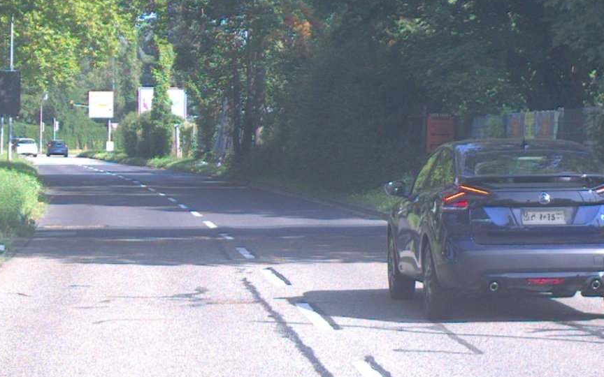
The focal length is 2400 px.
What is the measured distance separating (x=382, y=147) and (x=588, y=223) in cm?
3716

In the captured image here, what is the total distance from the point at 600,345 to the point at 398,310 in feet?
13.4

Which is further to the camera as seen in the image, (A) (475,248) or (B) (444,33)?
(B) (444,33)

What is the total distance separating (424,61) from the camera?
54.8 metres

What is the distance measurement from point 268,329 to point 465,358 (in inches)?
119

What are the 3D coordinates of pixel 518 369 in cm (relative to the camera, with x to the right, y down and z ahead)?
(146, 122, 1623)

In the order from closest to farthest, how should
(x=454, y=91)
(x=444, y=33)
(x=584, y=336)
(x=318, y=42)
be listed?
(x=584, y=336), (x=454, y=91), (x=444, y=33), (x=318, y=42)

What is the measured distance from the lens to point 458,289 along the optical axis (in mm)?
19821

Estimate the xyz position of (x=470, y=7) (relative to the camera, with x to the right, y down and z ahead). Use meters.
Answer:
(3.60, -3.84, 51.13)

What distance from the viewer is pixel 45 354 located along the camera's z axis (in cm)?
1734

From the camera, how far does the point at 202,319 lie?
20.6 meters

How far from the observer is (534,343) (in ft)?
58.8

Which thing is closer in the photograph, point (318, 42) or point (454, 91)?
point (454, 91)

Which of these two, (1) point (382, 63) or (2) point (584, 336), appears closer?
(2) point (584, 336)

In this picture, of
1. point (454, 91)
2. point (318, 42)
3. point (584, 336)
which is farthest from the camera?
point (318, 42)

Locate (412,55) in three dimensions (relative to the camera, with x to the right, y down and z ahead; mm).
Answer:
(2544, -3034, 55110)

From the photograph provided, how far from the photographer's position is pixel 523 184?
1931 centimetres

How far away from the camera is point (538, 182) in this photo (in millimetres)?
19195

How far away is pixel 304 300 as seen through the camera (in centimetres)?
2293

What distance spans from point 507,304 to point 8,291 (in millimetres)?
6850

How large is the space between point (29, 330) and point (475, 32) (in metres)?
34.9

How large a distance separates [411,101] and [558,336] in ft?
121

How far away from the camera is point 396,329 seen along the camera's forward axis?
64.5 feet
